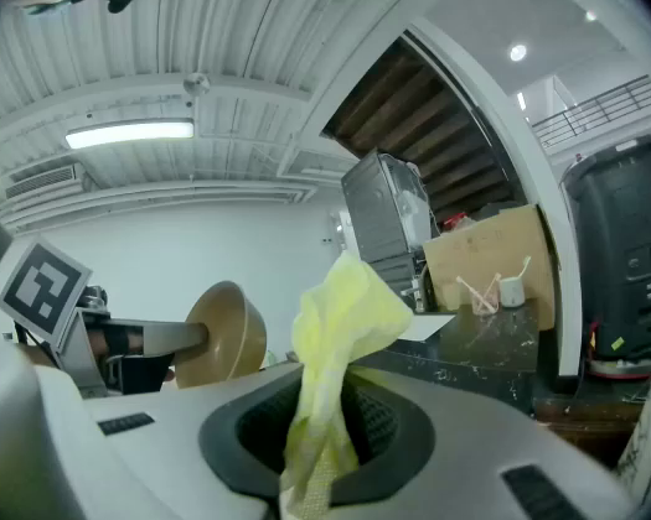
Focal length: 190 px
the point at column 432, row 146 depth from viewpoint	166 centimeters
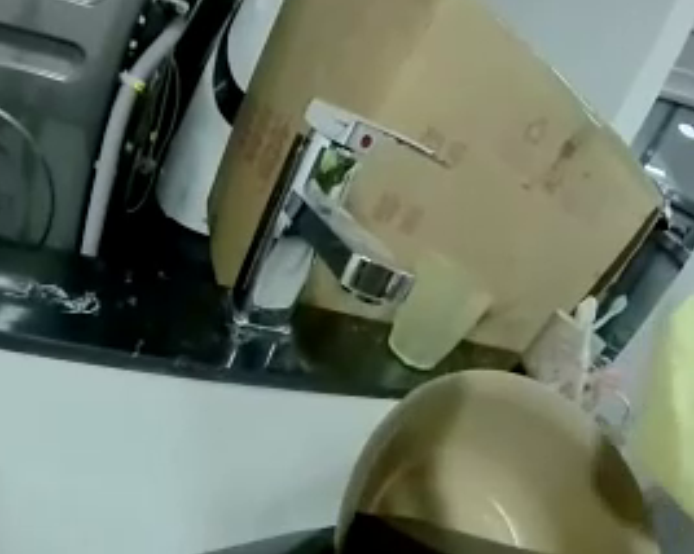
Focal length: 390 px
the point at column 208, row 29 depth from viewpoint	129 centimeters
